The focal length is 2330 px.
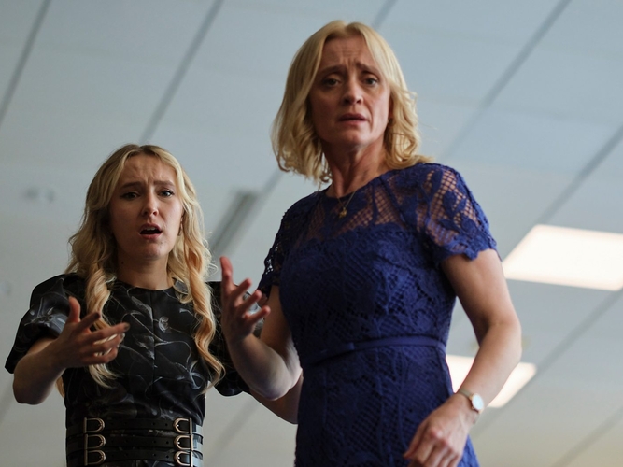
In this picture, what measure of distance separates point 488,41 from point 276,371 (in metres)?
6.10

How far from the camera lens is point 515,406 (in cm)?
1886

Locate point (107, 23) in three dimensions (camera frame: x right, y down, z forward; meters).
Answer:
(-0.89, -0.91, 10.15)

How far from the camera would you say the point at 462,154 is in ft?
39.6

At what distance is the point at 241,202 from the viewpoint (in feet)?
43.0

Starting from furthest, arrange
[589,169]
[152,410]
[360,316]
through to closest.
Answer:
1. [589,169]
2. [152,410]
3. [360,316]

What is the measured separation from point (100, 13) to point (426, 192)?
6.12 meters

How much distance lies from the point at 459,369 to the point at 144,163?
12459mm

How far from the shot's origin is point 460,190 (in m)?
4.06

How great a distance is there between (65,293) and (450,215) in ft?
4.46

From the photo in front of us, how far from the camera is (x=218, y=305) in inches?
214

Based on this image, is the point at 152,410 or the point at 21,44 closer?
the point at 152,410

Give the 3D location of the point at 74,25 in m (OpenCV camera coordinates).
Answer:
(-1.04, -0.91, 10.18)

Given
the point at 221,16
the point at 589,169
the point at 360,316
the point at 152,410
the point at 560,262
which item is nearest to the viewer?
the point at 360,316

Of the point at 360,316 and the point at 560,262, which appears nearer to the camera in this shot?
the point at 360,316

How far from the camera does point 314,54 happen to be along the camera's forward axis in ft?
14.6

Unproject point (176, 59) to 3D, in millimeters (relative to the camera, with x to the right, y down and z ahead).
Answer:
(-612, -793, 10623)

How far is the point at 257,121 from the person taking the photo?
11.5 meters

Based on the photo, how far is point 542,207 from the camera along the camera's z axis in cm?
1318

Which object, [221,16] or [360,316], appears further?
[221,16]

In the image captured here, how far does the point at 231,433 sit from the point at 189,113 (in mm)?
7866

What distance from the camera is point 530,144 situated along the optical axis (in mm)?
11868

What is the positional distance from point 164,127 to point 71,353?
7403mm
